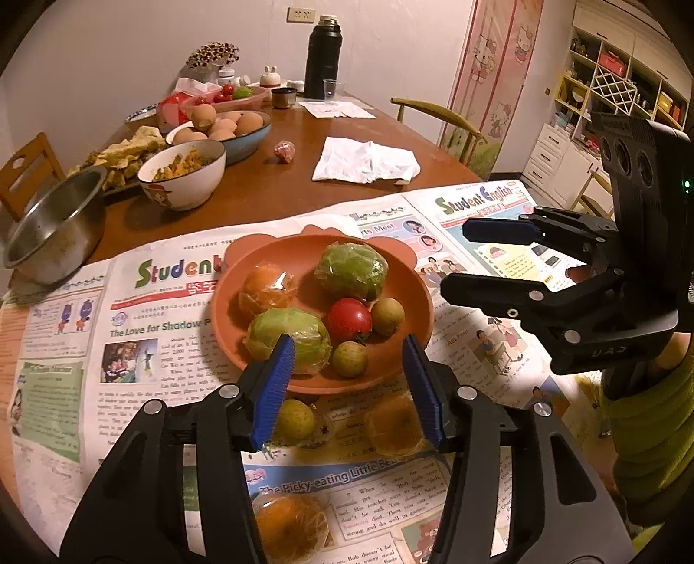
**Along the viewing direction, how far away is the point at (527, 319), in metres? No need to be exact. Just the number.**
0.10

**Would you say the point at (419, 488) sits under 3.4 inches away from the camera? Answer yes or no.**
no

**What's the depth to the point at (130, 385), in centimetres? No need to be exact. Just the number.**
14

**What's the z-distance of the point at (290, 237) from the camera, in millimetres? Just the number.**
221

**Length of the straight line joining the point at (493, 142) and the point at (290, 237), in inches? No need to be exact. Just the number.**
93

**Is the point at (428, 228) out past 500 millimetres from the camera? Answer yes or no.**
no

